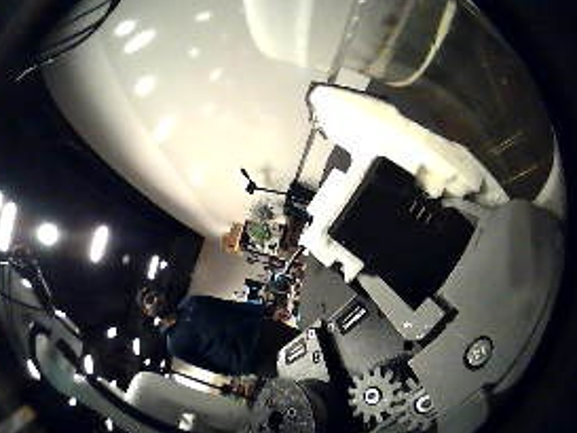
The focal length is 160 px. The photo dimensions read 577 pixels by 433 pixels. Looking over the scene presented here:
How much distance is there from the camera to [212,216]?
2.68m

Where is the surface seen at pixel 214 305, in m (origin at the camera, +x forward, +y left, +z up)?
(0.924, 0.467, -0.573)

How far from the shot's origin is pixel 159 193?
2282mm

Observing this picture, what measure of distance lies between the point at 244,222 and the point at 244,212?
0.48 metres

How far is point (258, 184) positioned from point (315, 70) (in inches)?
40.75

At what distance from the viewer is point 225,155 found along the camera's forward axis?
1.16 meters

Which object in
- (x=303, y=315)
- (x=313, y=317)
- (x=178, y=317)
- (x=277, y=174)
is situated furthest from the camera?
(x=277, y=174)

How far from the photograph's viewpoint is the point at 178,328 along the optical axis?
2.465 ft

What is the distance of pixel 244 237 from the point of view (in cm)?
243.0

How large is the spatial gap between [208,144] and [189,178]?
0.75 meters

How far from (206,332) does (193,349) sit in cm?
13.4

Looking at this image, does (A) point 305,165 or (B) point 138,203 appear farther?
(B) point 138,203

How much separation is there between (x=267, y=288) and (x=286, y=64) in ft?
14.80

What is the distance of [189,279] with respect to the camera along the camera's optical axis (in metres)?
4.70

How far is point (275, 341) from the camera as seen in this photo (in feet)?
2.91

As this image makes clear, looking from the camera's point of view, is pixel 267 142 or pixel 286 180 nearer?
pixel 267 142

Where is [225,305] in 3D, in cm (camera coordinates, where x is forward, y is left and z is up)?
(95.7, 40.7, -58.2)

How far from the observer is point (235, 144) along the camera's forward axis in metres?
1.03

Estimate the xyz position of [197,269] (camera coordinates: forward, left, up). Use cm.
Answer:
(486.0, 296.9, -175.5)

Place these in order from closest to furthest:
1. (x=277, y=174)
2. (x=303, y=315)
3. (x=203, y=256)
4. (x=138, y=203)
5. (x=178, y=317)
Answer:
(x=303, y=315) → (x=178, y=317) → (x=277, y=174) → (x=138, y=203) → (x=203, y=256)

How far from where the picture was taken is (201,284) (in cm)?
472.4

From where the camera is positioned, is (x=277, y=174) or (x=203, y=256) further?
(x=203, y=256)

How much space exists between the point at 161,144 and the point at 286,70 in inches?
49.53
